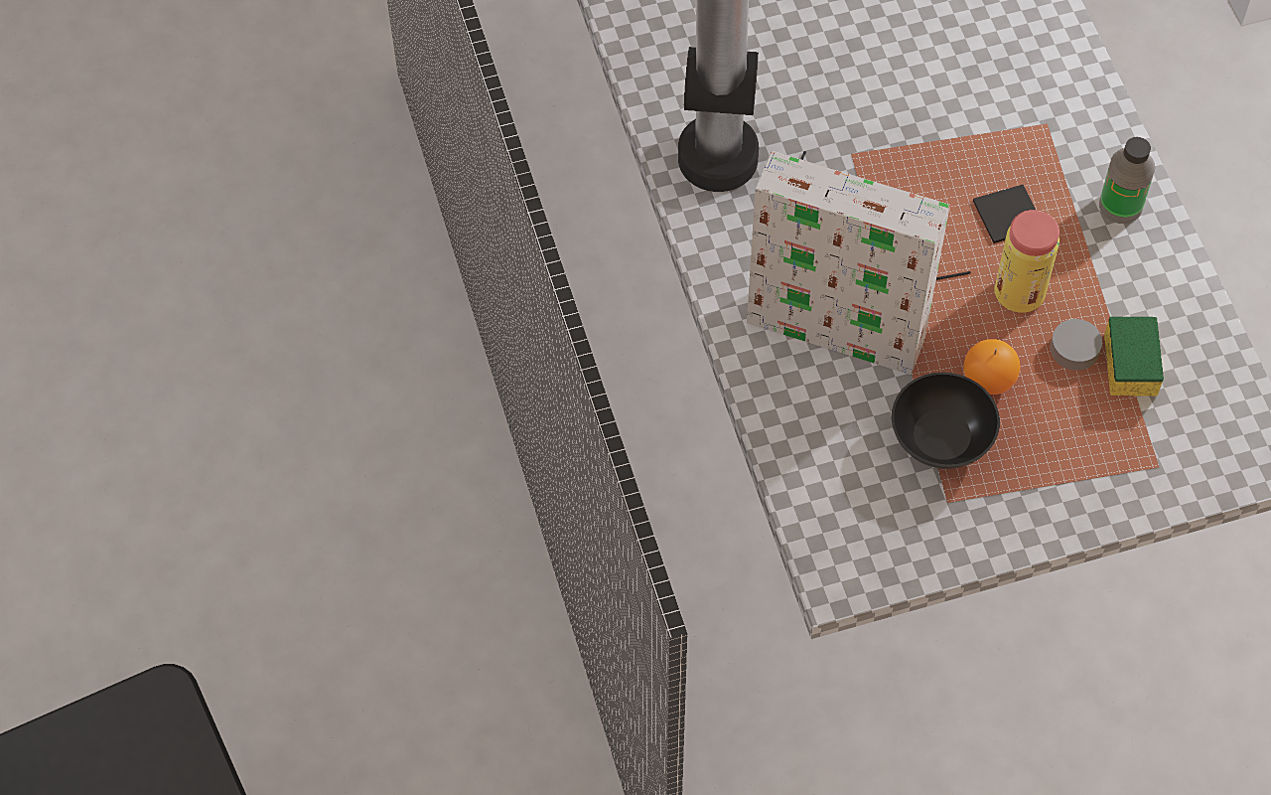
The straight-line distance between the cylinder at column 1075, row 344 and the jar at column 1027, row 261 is 0.13 m.
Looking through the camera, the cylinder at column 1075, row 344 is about 2.90 m away.
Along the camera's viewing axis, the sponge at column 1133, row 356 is 2.87 m out.
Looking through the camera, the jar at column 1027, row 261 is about 2.85 m away.
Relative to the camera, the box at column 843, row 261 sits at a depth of 2.76 m.
